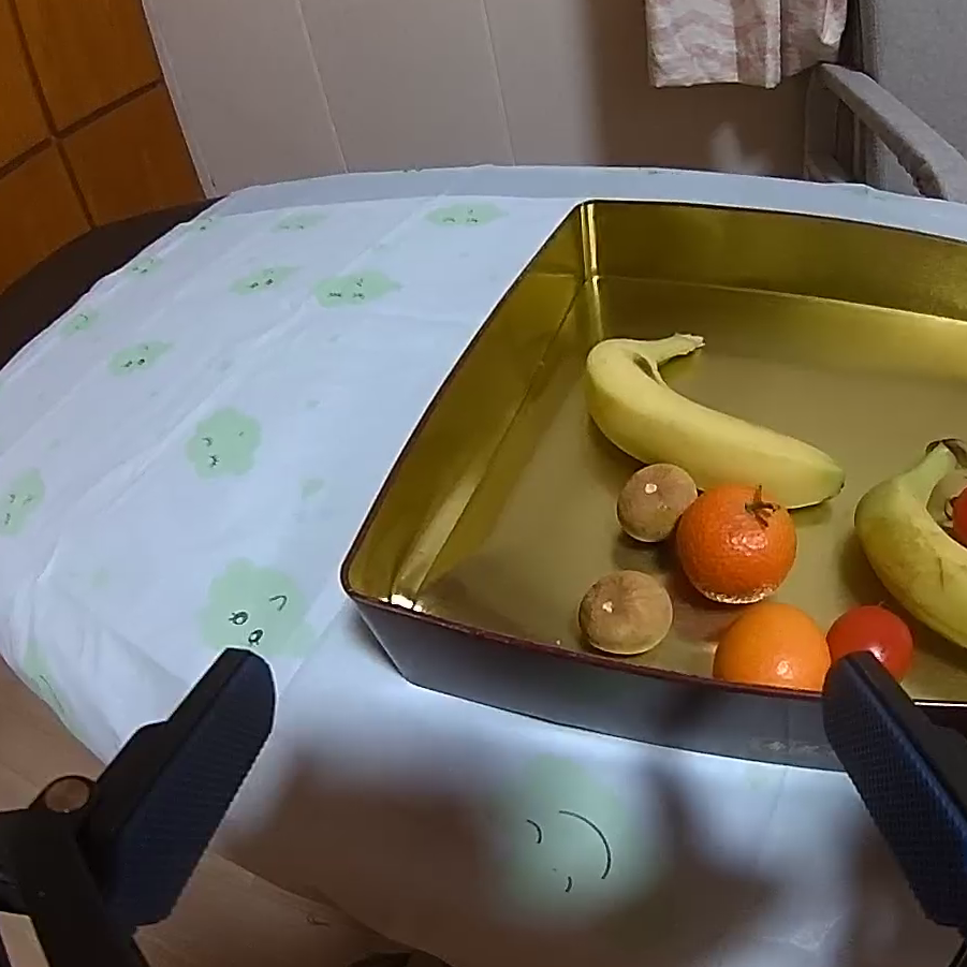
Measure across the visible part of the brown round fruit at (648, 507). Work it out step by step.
Physical span ≈ 3.0 cm
Endpoints: (629, 536), (677, 466)
Span in pixels = √((677 - 629)² + (536 - 466)²) = 85 px
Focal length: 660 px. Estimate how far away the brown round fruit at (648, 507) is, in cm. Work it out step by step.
Depth = focal length × physical span / span in pixels = 660 × 3.0 / 85 = 23.3 cm
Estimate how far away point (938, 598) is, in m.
0.18
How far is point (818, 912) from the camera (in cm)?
14.0
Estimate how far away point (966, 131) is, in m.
0.79
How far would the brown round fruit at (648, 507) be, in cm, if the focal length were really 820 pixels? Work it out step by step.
Depth = focal length × physical span / span in pixels = 820 × 3.0 / 85 = 28.9 cm
